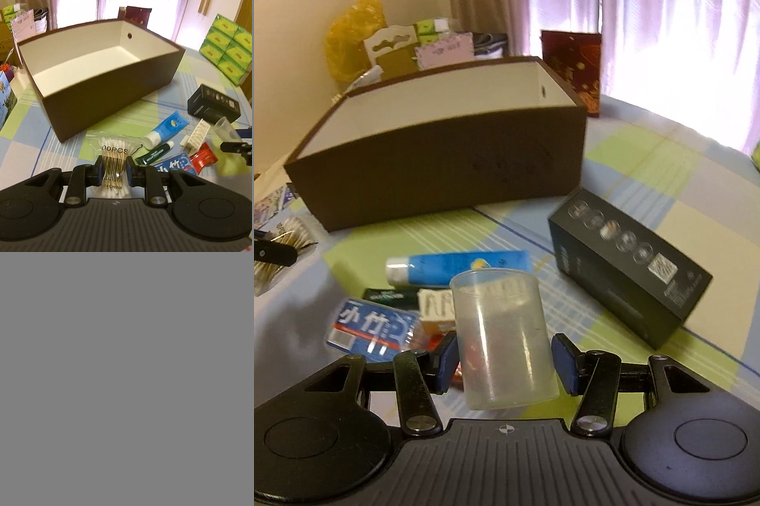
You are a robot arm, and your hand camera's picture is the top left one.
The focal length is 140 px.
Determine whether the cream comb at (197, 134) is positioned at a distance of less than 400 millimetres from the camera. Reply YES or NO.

YES

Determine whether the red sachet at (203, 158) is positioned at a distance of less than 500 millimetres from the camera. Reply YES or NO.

YES

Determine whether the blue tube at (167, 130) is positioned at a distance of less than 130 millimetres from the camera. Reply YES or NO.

NO

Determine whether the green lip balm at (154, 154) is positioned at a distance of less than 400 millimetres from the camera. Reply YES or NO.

YES

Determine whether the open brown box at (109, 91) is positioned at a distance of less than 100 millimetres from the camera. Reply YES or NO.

NO

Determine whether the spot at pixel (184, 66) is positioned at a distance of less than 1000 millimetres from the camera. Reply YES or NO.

YES

